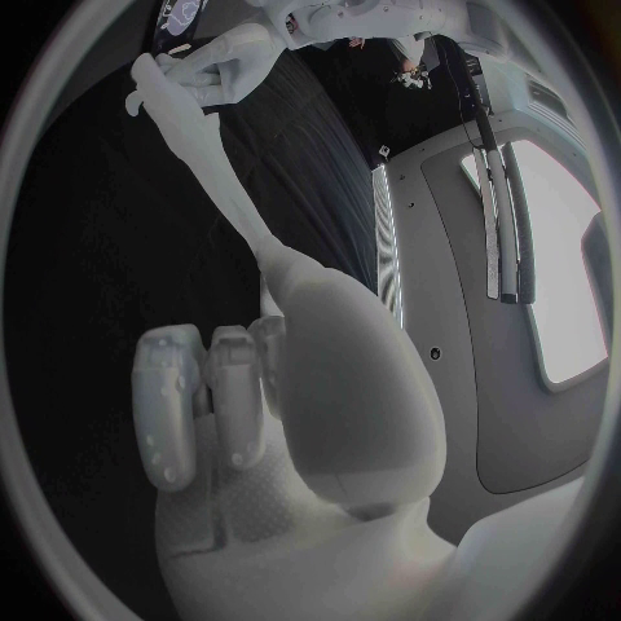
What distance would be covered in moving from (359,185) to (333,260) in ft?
3.743

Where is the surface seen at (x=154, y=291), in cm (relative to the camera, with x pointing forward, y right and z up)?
(34.6, -38.6, 3.8)

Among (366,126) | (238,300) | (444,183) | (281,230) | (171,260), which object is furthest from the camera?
(366,126)

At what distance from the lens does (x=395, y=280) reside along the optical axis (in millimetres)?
1543

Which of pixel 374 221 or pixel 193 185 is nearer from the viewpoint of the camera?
pixel 193 185

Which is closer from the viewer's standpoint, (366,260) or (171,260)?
(171,260)

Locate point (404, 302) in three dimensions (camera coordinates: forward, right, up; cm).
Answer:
(143.4, 89.6, 6.1)

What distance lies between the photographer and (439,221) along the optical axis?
136.8 centimetres

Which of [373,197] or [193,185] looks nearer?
[193,185]

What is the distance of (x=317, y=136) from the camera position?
1.133m

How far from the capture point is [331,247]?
3.479 feet

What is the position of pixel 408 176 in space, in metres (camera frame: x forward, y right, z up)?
(1.833, 1.371, 1.435)

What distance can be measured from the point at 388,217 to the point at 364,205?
39.0 centimetres

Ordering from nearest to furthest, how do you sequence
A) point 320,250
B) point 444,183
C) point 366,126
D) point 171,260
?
point 171,260
point 320,250
point 444,183
point 366,126

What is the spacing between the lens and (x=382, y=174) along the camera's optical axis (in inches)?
86.50

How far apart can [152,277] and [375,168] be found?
3.061 metres

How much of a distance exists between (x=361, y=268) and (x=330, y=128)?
1.192 meters

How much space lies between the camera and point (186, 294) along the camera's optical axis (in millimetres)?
414

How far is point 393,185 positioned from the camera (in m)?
1.973

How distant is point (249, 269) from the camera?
58.1 centimetres

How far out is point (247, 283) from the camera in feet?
1.870

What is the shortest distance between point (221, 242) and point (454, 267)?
5.520ft

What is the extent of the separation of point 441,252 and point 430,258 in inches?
4.72
